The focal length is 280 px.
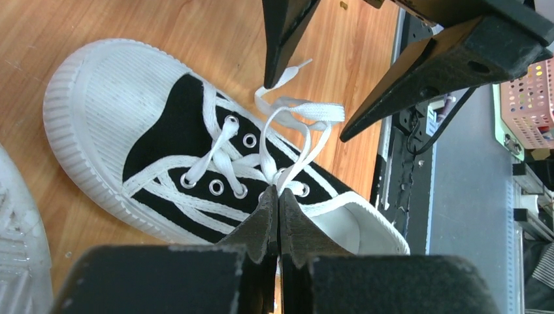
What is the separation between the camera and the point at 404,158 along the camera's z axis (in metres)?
0.376

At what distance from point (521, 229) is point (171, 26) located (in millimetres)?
822

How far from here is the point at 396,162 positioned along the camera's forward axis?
36.4cm

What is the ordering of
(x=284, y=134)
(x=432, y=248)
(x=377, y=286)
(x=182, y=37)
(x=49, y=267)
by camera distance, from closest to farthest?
1. (x=377, y=286)
2. (x=49, y=267)
3. (x=182, y=37)
4. (x=284, y=134)
5. (x=432, y=248)

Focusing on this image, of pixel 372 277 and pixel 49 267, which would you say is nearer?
pixel 372 277

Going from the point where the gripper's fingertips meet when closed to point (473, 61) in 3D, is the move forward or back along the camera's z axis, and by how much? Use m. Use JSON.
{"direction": "back", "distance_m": 0.046}

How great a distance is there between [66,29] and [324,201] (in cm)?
18.3

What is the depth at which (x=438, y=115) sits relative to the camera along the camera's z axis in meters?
0.448

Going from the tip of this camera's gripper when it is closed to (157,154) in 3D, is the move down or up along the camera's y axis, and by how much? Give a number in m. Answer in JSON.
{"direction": "up", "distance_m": 0.020}

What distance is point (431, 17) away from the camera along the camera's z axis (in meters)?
0.125

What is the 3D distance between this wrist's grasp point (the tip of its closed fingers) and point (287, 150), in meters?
0.036

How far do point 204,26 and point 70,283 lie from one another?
22.3cm

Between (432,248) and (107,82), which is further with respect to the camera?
(432,248)

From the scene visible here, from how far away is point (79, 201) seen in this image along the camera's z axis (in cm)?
15.8

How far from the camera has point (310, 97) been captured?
0.917 ft

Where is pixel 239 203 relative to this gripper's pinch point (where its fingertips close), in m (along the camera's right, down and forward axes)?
(-0.023, 0.007, 0.011)

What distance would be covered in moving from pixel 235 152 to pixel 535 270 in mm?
920

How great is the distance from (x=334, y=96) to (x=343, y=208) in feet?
0.439

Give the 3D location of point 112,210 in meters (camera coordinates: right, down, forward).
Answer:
(-0.092, 0.028, 0.151)

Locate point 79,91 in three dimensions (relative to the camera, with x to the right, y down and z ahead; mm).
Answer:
(-94, -32, 130)

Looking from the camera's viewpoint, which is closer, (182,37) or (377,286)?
(377,286)

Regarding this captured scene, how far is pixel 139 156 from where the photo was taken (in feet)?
0.469

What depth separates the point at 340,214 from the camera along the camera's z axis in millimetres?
225

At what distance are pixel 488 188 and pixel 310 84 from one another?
1.599ft

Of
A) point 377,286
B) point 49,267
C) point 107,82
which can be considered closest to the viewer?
point 377,286

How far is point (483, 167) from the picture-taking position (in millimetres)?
550

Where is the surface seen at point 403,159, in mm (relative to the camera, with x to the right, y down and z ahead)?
(161, 0, 374)
